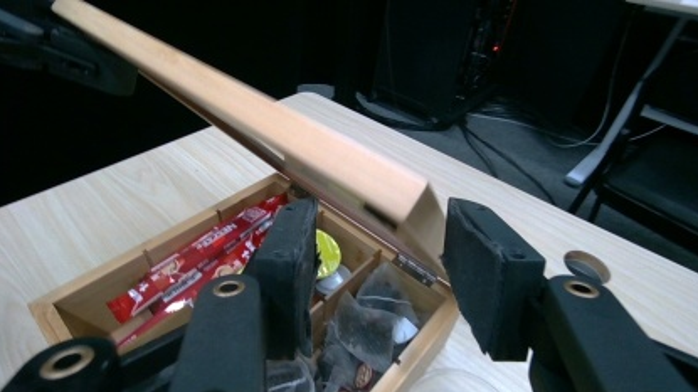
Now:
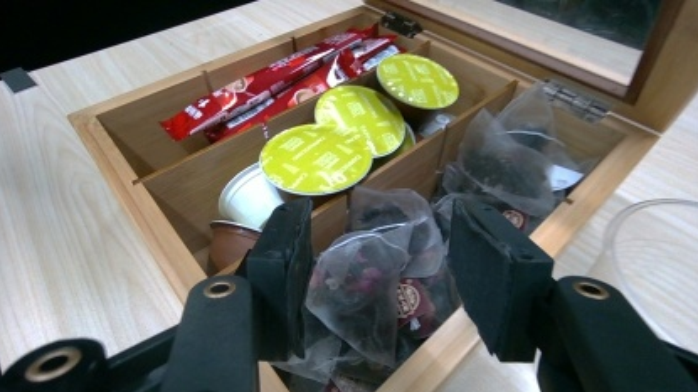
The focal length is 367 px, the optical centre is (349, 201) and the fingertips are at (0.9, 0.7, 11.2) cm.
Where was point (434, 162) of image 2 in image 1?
[321, 318]
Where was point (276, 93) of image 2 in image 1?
[203, 267]
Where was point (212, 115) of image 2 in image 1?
[151, 297]
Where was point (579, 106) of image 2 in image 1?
[421, 272]
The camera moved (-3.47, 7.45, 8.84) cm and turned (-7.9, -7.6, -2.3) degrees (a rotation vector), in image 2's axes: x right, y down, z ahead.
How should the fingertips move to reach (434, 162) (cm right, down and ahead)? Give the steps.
Same point in image 1: (321, 318)
Lens distortion: small
Without the rotation = (321, 318) rotated by (7.9, 7.6, 2.3) degrees = (366, 264)
Parallax in y = 264 - 162 = 102 px
Pixels from centre = 264 - 201 = 63 px
Depth = (focal length * move down - pixels from centre * move ahead) / parallax = (367 * 7.45 - 63 * 8.84) / 102 = (2734.15 - 556.92) / 102 = 2177.23 / 102 = 21.3 cm
Right of the camera = (x - centre x) * depth / focal length = (434 - 349) * 21.3 / 367 = 4.9 cm
Down from the camera = (y - centre y) * depth / focal length = (162 - 201) * 21.3 / 367 = -2.3 cm
Offset = (right, down, depth) - fingertips = (4.9, -2.3, 21.3) - (0.9, 0.7, 11.2) = (4.0, -3.0, 10.1) cm
Between the fingers? no
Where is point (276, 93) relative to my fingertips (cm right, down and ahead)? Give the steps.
Same point in image 1: (203, 267)
Lens distortion: small
Without the rotation = (203, 267) rotated by (7.9, 7.6, 2.3) degrees = (257, 209)
Parallax in y = 209 - 93 = 116 px
Pixels from centre = 209 - 201 = 8 px
Depth = (focal length * move down - pixels from centre * move ahead) / parallax = (367 * 7.45 - 8 * 8.84) / 116 = (2734.15 - 70.72) / 116 = 2663.43 / 116 = 23.0 cm
Right of the camera = (x - centre x) * depth / focal length = (276 - 349) * 23.0 / 367 = -4.6 cm
Down from the camera = (y - centre y) * depth / focal length = (93 - 201) * 23.0 / 367 = -6.8 cm
Offset = (right, down, depth) - fingertips = (-4.6, -6.8, 23.0) - (0.9, 0.7, 11.2) = (-5.5, -7.5, 11.8) cm
Between the fingers? no
